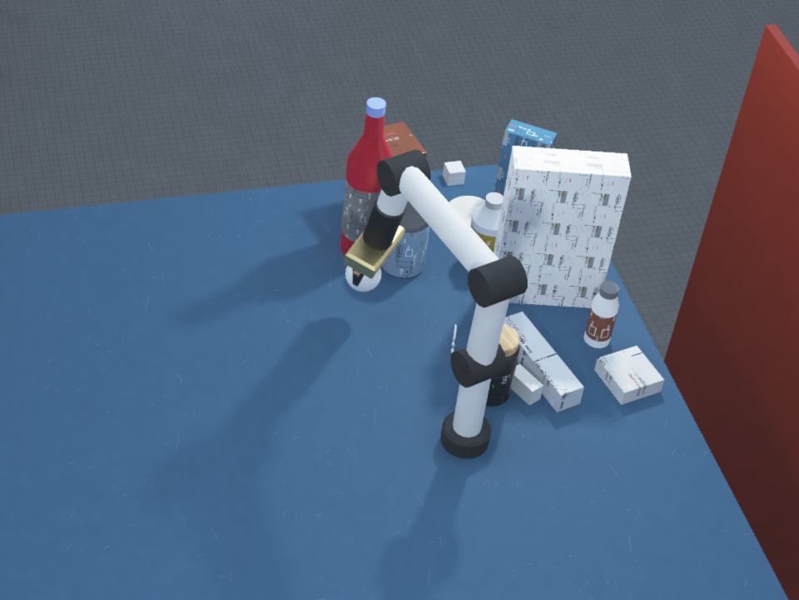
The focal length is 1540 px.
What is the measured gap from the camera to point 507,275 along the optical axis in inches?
81.07

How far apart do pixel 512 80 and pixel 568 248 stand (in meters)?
2.124

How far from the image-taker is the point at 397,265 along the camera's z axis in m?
2.545

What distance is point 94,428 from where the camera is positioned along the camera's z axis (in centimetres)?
227.6

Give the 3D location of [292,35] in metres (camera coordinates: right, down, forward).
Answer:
(-0.317, -0.783, 4.576)

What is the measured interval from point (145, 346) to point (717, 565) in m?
0.926

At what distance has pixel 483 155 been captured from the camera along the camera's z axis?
424.8 cm

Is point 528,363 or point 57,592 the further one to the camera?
point 528,363

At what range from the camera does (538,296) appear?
2538mm

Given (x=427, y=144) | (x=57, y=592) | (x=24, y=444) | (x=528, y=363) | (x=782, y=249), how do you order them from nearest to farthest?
(x=57, y=592), (x=24, y=444), (x=528, y=363), (x=782, y=249), (x=427, y=144)

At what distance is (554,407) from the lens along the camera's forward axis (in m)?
2.383

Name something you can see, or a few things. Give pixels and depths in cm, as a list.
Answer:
- bottle (364, 174): 246.0 cm

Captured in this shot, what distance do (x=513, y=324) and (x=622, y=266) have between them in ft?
5.149

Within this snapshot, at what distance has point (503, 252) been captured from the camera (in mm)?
2471

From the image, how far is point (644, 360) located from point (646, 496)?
254mm

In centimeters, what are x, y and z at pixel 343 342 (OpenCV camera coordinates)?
(-8.9, 6.7, 245.0)

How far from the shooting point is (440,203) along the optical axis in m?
2.189

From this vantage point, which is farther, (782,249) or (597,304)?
(782,249)
